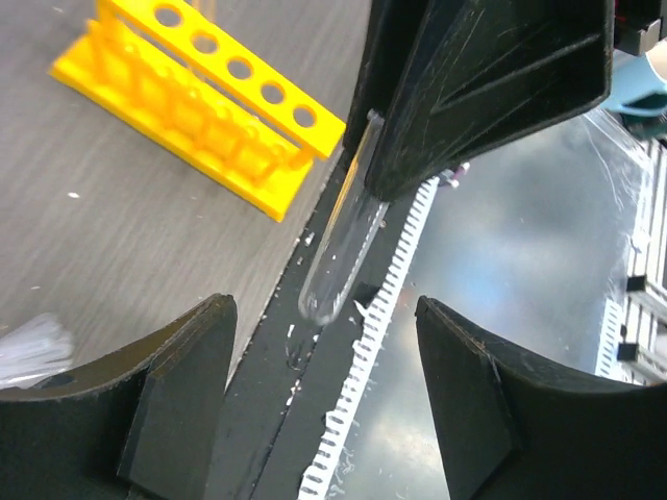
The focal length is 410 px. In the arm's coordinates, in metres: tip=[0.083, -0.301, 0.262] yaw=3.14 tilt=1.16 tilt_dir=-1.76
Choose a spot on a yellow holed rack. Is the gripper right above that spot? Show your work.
Yellow holed rack: pixel (153, 91)
Where the gripper would land: (216, 333)
Gap right in the picture: about -0.074 m
Gap up in the picture: about 0.207 m
Picture right, in the arm's axes = (cos(yaw), sin(yaw)) = (cos(3.14), sin(3.14)) = (-1.000, 0.002)
Picture up, in the arm's axes = (-sin(yaw), cos(yaw)) = (-0.002, -1.000)
Move = gap right * picture right + gap up * picture up = -0.074 * (-1.000, 0.002) + 0.207 * (-0.002, -1.000) = (0.074, -0.207) m
Target = tip + move = (0.083, -0.301) + (0.074, -0.207) = (0.157, -0.508) m
Length of the move = sqrt(0.074^2 + (-0.207)^2) = 0.220 m
Lined up (within 0.02 m)? 0.220 >= 0.02, so no
